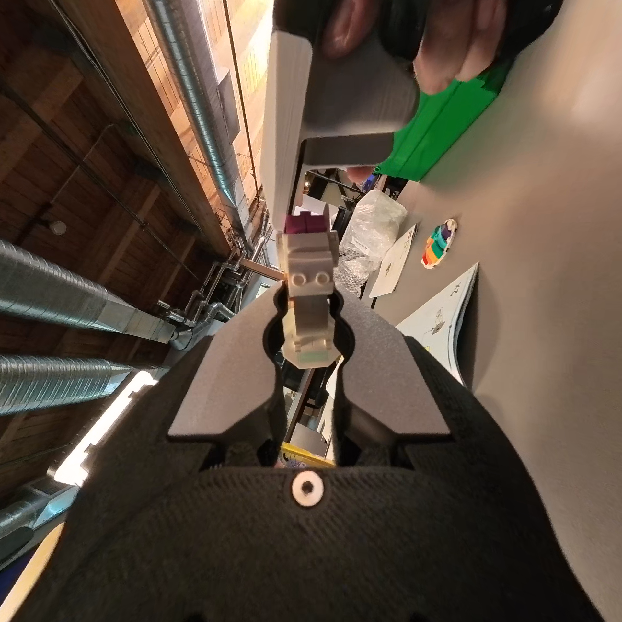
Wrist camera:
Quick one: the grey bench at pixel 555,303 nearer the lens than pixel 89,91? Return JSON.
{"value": true}
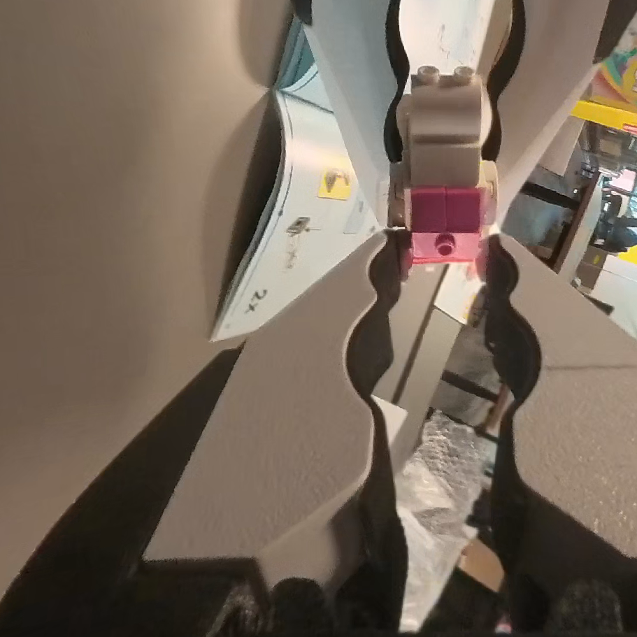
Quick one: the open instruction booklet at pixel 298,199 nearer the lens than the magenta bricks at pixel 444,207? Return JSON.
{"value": false}
